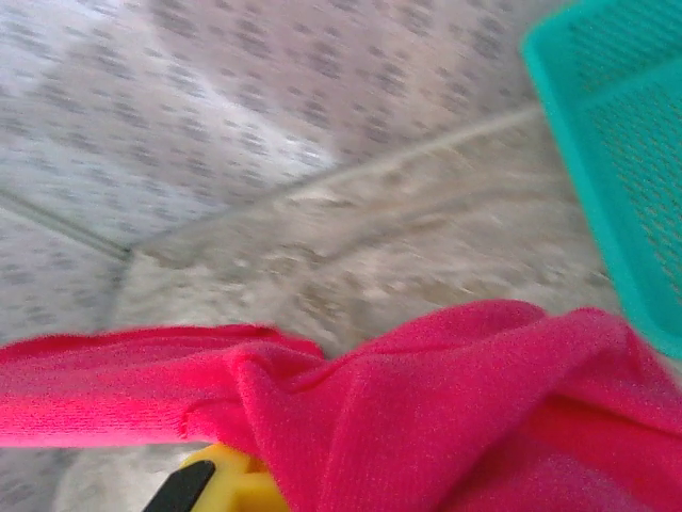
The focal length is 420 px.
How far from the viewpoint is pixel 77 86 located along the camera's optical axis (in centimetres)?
54.3

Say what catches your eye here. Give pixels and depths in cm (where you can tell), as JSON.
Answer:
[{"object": "red cloth", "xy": [426, 405]}, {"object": "basket", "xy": [618, 128], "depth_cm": 43.3}]

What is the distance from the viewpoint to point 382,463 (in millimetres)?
65

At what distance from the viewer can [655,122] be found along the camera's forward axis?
0.416 metres

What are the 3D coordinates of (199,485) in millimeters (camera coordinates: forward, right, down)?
(58, -20, 32)

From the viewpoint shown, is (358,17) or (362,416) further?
(358,17)

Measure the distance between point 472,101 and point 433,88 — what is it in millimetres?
58

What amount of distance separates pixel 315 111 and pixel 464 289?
12.09 inches

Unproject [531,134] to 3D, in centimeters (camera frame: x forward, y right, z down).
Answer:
(49.1, 22.4, -14.4)

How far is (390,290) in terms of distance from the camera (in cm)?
50.4

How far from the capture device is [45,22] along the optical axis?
1.529ft

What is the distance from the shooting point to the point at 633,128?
1.392 ft

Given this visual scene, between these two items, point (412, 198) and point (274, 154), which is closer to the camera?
point (412, 198)

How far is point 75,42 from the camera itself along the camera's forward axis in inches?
19.08

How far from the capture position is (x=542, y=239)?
16.95 inches

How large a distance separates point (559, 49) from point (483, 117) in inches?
5.30

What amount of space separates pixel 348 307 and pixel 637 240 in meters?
0.312
